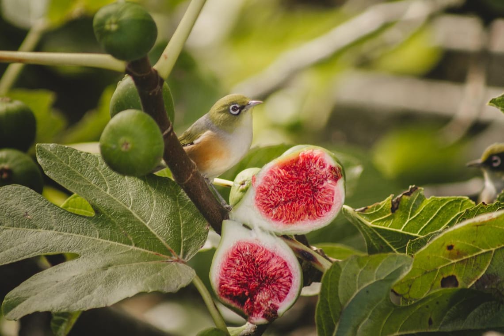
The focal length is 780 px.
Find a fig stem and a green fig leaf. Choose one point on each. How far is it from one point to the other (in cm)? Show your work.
Fig stem: pixel (173, 143), depth ~ 36.4 cm
Green fig leaf: pixel (405, 219), depth ~ 41.9 cm
Difference in the image plane ~ 12.5 cm
Depth difference = 41.9 - 36.4 = 5.5 cm
Total distance = sqrt(difference in the image plane**2 + depth difference**2) = sqrt(12.5**2 + 5.5**2) = 13.7 cm
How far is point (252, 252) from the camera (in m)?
0.405
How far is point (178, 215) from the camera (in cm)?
41.8
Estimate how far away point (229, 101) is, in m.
0.416
